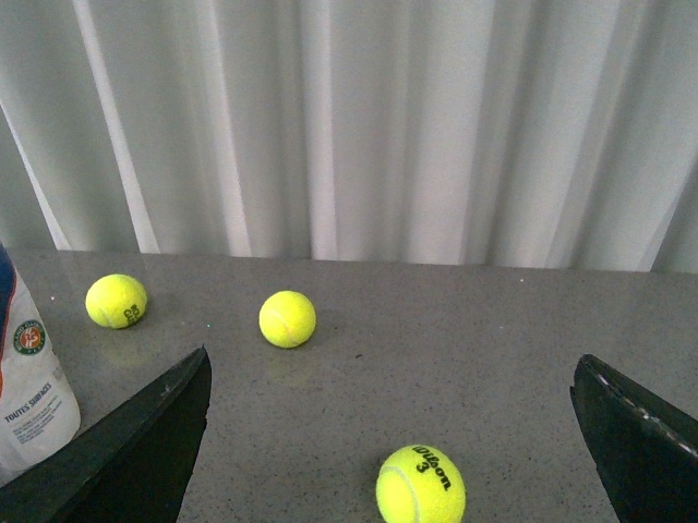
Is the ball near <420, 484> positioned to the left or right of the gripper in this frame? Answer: right
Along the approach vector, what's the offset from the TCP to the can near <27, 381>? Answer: roughly 17.9 centimetres
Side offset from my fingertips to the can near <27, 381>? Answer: 27.0 centimetres left
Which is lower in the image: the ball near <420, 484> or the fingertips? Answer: the ball near <420, 484>
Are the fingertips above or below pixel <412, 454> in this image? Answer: above
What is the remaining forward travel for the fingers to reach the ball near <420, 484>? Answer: roughly 11.2 centimetres
